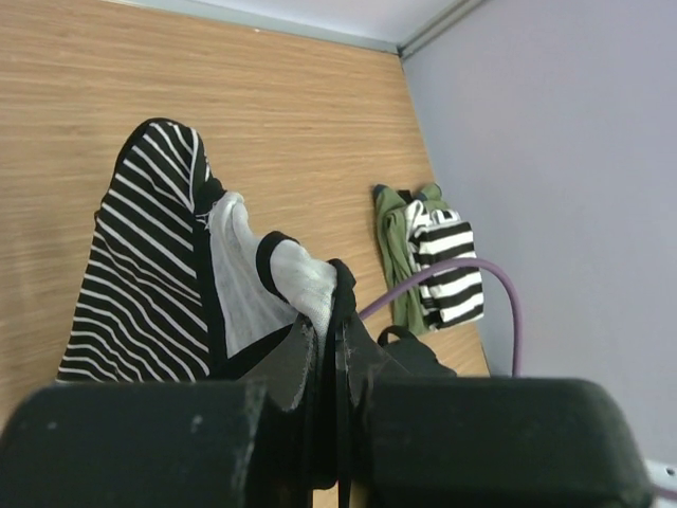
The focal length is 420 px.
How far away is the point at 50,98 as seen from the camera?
1.419 ft

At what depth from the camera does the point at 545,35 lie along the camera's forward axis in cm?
69.0

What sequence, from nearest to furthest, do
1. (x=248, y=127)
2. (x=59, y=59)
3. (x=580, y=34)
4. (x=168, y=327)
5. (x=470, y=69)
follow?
(x=168, y=327) → (x=59, y=59) → (x=248, y=127) → (x=580, y=34) → (x=470, y=69)

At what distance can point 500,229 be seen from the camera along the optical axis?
815mm

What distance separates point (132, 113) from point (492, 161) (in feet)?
2.05

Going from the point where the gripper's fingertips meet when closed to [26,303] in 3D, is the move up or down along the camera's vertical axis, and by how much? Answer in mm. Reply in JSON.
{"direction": "down", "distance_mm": 26}

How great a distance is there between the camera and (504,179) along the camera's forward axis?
79.0 centimetres

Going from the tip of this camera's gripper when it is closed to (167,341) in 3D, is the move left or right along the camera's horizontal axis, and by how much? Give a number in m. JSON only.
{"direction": "left", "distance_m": 0.085}

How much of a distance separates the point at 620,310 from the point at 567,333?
102 mm

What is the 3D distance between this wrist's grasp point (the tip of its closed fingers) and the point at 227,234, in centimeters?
5.9

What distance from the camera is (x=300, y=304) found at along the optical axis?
0.435ft

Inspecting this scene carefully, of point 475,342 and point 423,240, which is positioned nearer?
point 423,240

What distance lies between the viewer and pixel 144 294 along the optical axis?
0.712ft

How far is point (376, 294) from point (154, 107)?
41.0cm

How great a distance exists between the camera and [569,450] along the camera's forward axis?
1.21 inches

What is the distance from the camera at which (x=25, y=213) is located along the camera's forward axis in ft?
1.31

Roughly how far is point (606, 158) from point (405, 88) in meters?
0.39

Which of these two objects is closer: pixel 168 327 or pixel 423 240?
pixel 168 327

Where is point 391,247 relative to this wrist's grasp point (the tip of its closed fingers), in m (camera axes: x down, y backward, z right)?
(-0.033, -0.521, 0.088)

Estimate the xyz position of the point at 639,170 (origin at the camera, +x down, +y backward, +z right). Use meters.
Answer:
(-0.132, -0.634, 0.463)

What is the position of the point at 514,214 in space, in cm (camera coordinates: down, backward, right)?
(-8.0, -78.9, 33.3)

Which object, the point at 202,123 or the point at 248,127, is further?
the point at 248,127

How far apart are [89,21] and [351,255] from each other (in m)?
0.45

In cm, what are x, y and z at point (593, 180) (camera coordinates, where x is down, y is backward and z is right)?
(-12.6, -68.1, 42.1)

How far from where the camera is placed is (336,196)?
25.97 inches

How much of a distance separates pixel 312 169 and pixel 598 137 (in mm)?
464

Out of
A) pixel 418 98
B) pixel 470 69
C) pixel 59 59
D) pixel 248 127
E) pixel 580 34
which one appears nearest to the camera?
pixel 59 59
